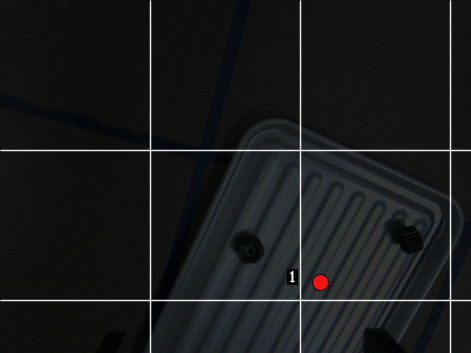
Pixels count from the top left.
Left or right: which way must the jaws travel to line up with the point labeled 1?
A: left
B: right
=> B
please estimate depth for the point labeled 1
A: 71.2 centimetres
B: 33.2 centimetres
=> B
